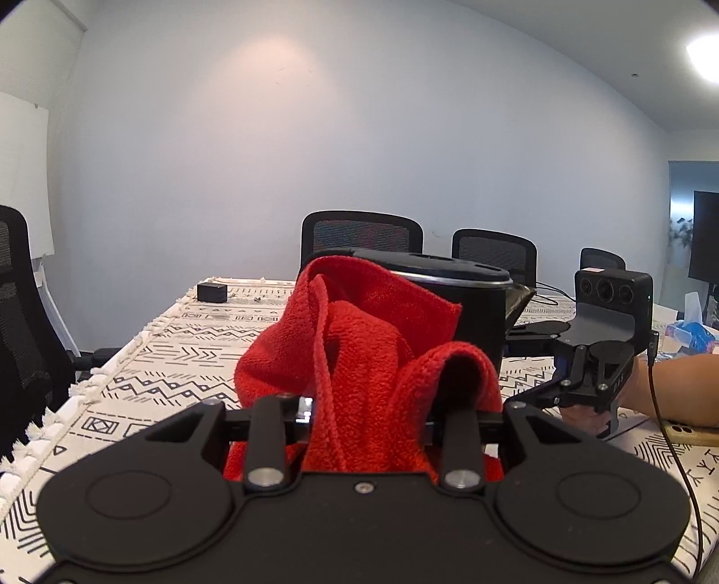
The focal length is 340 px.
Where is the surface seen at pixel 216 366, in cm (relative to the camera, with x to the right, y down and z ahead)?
(-19.3, 8.4, 39.9)

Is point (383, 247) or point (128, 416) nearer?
point (128, 416)

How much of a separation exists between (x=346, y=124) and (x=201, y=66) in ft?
3.131

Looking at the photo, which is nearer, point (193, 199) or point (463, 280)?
point (463, 280)

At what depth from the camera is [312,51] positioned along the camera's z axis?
5.057 ft

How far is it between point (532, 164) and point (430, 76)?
35.14 inches

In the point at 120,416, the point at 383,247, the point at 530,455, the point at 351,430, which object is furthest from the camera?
the point at 383,247

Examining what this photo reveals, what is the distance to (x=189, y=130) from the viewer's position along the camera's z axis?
1497mm

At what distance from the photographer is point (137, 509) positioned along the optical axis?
0.145 ft

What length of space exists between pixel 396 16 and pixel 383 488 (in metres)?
2.390

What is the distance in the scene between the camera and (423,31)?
1.620 metres

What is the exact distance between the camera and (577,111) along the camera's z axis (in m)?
1.931

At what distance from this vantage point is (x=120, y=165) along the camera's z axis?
142.0 centimetres

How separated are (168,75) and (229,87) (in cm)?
42.2

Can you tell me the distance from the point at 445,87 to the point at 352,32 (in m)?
0.671

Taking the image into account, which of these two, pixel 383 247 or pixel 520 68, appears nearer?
pixel 383 247

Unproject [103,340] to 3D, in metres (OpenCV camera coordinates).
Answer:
(-1.604, 0.237, 1.590)

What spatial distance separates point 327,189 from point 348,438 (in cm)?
179.1

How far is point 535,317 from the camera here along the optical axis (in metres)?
0.854

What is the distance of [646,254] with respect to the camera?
7.664 ft

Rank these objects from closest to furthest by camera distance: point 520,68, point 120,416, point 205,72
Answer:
1. point 120,416
2. point 205,72
3. point 520,68

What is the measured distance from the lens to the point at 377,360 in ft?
0.356

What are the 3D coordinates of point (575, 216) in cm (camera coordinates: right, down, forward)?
(155.0, -62.6, 208.2)
